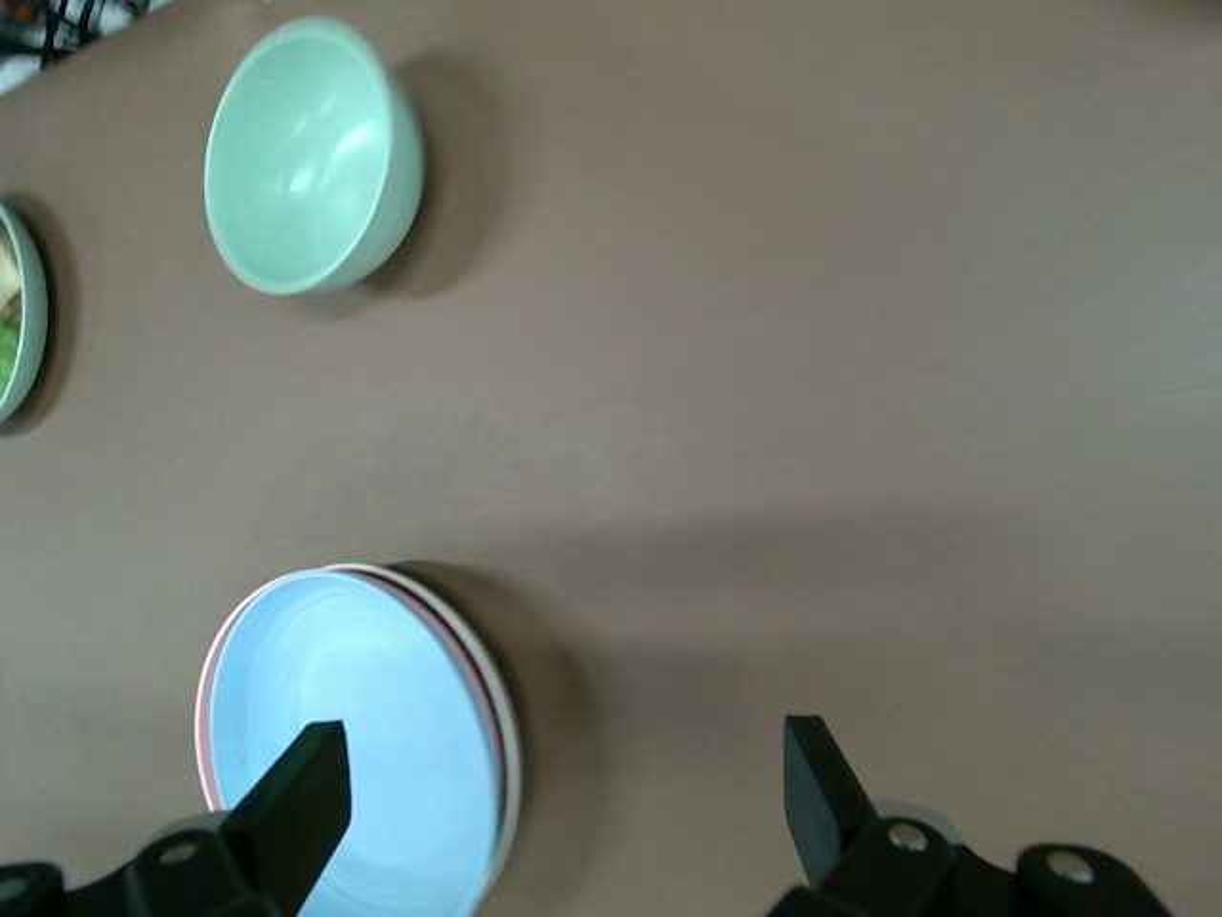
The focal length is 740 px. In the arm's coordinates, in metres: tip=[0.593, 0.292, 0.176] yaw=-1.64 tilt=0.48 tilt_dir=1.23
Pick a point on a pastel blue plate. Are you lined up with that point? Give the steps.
Pastel blue plate: at (325, 648)
Where the gripper would land: (772, 597)
Offset right in the image ≈ -0.236 m
Offset up in the image ≈ -0.036 m
Image right, in the arm's axes = (cos(yaw), sin(yaw)) = (cos(-1.64), sin(-1.64)) = (-0.069, -0.998)
Image up, in the arm's axes = (-sin(yaw), cos(yaw)) = (0.998, -0.069)
Move = offset right · image right + offset up · image up = -0.236 · (-0.069, -0.998) + (-0.036) · (0.998, -0.069) = (-0.020, 0.238) m
New position = tip + move = (0.593, 0.292) + (-0.020, 0.238) = (0.573, 0.530) m
Distance to move = √((-0.020)² + 0.238²) = 0.239 m
Lined up (within 0.02 m)? 0.239 ≥ 0.02, so no
